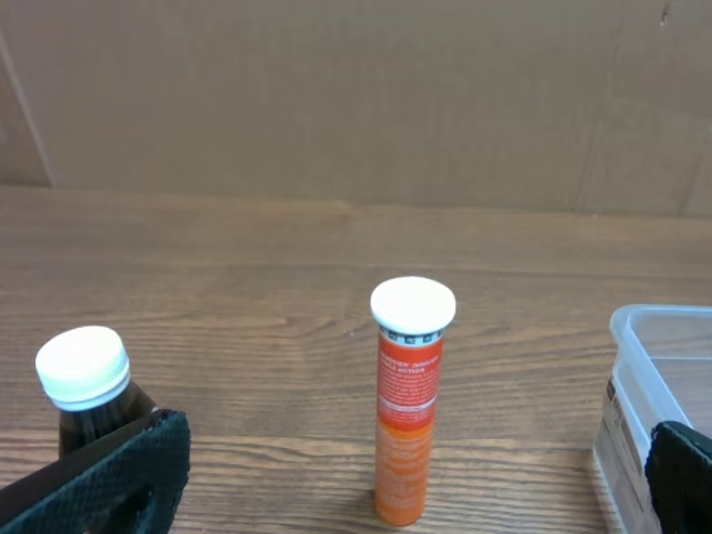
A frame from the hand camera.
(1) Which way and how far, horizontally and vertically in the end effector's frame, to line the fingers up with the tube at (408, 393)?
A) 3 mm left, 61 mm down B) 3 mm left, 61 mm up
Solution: A) 3 mm left, 61 mm down
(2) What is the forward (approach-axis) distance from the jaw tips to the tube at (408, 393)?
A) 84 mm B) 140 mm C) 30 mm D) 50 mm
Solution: A) 84 mm
